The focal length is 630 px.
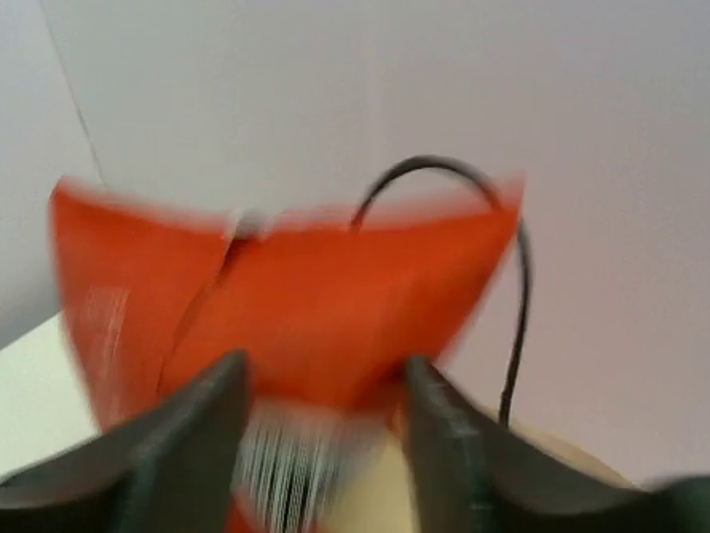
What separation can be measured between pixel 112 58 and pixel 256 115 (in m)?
0.180

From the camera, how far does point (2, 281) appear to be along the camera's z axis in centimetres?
67.2

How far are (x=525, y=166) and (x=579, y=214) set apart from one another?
0.140 ft

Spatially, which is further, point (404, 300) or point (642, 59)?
point (642, 59)

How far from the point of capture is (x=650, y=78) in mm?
306

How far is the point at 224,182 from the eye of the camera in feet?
1.943

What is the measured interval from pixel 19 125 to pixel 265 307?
23.17 inches

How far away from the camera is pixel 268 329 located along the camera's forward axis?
15.4 cm

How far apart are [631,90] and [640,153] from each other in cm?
3.4

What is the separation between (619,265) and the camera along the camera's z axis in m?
0.372

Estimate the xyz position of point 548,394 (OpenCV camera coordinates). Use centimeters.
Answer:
(14.8, 9.9, 47.4)

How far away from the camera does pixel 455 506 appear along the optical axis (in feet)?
0.262

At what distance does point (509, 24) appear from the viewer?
337mm

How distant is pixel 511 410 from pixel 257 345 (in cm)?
40.4

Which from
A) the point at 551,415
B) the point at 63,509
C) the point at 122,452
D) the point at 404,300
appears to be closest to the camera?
the point at 63,509

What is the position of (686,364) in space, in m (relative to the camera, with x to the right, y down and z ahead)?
(0.202, 0.060, 0.377)

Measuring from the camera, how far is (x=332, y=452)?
15.5 cm

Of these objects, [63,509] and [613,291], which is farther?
[613,291]

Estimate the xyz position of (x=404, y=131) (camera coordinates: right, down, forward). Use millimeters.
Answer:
(33, -90, 424)

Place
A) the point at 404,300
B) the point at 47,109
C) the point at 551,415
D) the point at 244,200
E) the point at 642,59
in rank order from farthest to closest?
the point at 47,109 → the point at 244,200 → the point at 551,415 → the point at 642,59 → the point at 404,300

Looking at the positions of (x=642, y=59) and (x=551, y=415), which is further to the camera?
(x=551, y=415)

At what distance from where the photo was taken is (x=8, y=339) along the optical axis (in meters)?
0.700

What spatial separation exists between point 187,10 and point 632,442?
0.465m
